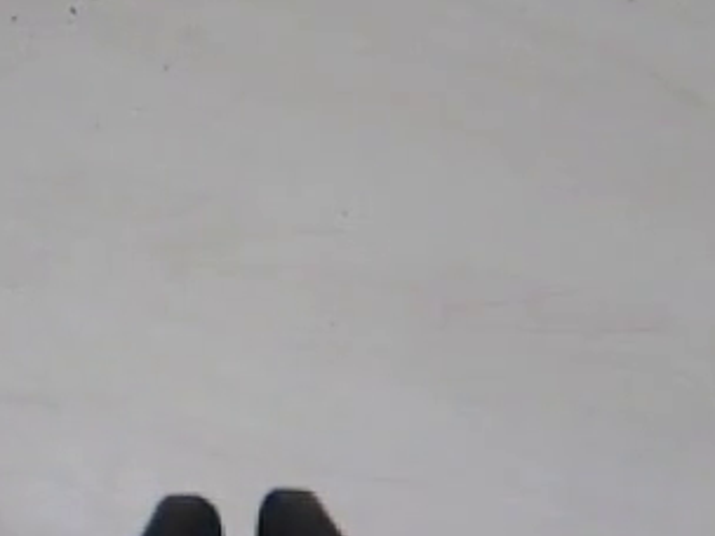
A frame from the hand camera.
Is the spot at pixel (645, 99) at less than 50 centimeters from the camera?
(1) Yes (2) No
(1)
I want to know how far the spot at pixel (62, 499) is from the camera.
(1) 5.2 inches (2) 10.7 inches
(2)
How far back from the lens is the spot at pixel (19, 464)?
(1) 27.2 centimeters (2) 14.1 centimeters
(1)
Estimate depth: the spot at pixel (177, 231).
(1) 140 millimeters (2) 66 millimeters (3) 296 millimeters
(3)
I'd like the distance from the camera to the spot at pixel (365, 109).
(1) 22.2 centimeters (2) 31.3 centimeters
(2)
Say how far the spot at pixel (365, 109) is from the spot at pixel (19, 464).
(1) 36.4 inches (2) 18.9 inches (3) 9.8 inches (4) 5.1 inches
(4)
